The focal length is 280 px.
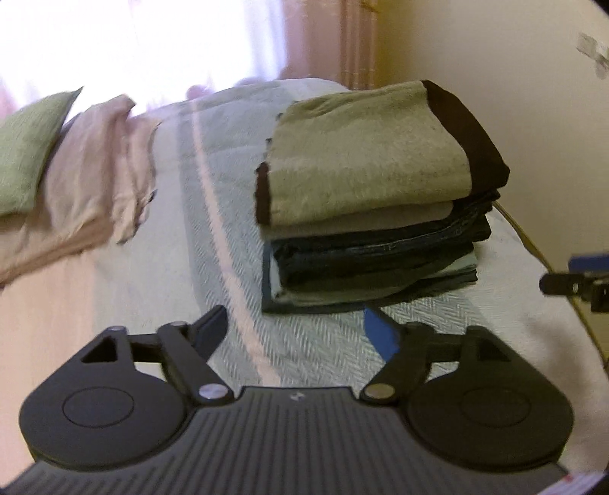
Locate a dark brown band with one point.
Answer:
[468,133]

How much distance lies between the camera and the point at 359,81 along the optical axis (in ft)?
5.057

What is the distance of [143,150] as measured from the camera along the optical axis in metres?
0.642

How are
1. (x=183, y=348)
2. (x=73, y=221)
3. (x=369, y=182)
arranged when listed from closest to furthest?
(x=183, y=348) < (x=369, y=182) < (x=73, y=221)

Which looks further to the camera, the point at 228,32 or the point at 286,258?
the point at 228,32

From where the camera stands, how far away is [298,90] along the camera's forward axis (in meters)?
0.950

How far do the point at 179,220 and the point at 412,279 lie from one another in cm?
45.9

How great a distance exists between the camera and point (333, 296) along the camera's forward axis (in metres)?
0.370

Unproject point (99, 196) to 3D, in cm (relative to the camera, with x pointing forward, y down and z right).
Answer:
(46.4, -11.7, -41.3)

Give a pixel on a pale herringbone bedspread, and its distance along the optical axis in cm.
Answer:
(213, 228), 53.7 cm

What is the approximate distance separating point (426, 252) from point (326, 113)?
0.789ft

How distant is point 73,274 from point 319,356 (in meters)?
0.547

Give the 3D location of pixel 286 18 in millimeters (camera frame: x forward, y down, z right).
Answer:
(1134, -1253, -86)

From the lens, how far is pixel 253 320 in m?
0.403

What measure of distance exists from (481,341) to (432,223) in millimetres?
268

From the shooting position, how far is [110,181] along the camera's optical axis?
499 mm

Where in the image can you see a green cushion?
(27, 152)

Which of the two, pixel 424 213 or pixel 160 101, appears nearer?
pixel 424 213

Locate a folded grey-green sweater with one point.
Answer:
(365, 152)

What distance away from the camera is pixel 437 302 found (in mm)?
388

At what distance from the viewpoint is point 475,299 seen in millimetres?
385
